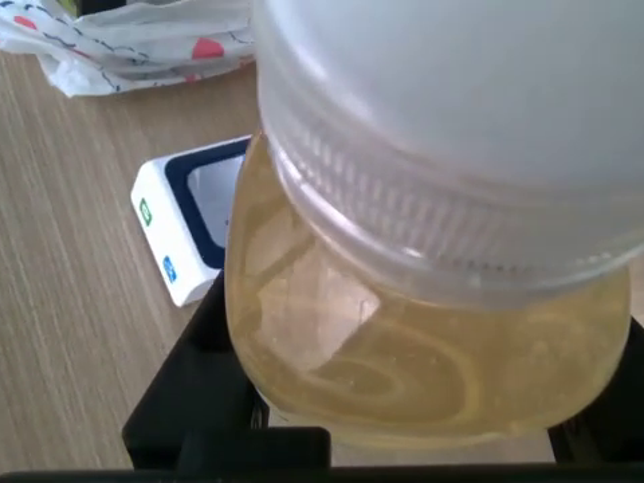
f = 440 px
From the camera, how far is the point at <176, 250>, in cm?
30.8cm

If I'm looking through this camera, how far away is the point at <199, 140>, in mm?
402mm

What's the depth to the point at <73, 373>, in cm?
30.1cm

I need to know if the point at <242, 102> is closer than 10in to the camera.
no

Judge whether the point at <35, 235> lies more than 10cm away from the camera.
yes

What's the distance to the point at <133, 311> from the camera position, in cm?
32.9cm

